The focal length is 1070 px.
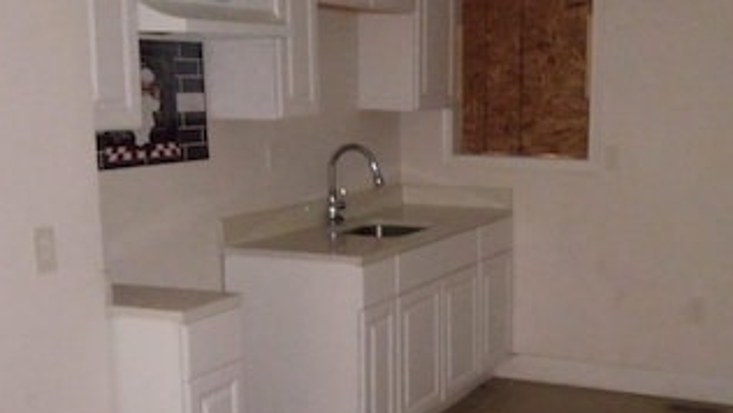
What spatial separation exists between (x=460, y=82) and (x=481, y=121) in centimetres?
23

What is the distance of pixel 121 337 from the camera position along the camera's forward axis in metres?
3.25

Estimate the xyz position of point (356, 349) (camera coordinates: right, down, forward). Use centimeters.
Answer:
(-4, 55, 413)

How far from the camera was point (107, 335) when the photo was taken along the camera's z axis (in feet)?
10.6

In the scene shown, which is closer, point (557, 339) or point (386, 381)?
point (386, 381)

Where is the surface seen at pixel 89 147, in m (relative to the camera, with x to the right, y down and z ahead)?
(-0.78, -0.16, 3.17)

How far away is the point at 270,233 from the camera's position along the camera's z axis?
4.63 metres

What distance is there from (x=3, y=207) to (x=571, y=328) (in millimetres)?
3314

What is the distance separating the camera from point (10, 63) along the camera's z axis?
2899 mm

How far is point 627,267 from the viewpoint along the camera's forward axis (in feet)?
17.4

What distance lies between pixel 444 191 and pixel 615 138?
96 cm

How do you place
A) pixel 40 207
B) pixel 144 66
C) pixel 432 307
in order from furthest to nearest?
pixel 432 307 → pixel 144 66 → pixel 40 207

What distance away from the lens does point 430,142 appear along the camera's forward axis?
5709 millimetres

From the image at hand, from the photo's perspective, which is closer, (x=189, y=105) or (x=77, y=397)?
(x=77, y=397)

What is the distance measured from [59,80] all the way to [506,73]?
2961 mm

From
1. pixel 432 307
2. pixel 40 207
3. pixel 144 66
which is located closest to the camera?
pixel 40 207

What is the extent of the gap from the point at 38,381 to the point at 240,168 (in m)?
1.64

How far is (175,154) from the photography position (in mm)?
4116

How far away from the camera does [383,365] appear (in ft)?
14.1

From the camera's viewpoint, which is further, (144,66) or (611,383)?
(611,383)

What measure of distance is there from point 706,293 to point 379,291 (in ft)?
6.07

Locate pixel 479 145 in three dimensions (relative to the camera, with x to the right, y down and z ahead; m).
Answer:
(0.59, -0.32, 5.67)

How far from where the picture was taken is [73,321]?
10.3 ft
